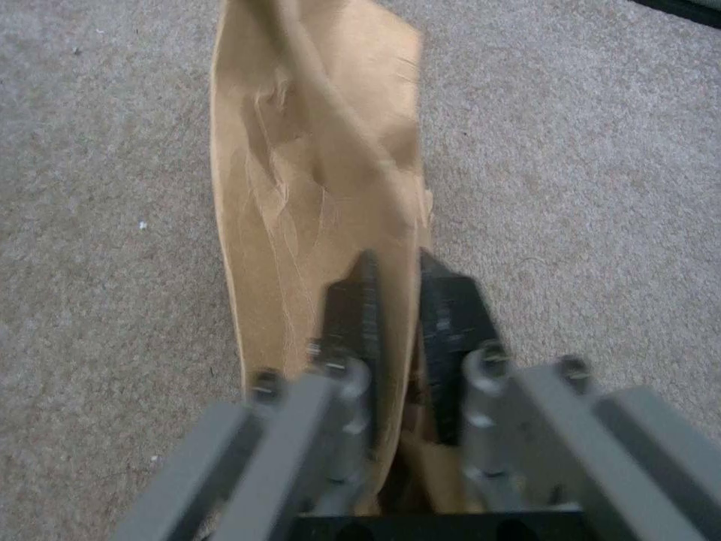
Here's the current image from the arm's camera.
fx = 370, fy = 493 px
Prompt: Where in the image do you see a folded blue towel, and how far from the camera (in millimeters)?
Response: folded blue towel not visible

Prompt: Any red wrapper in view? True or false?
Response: false

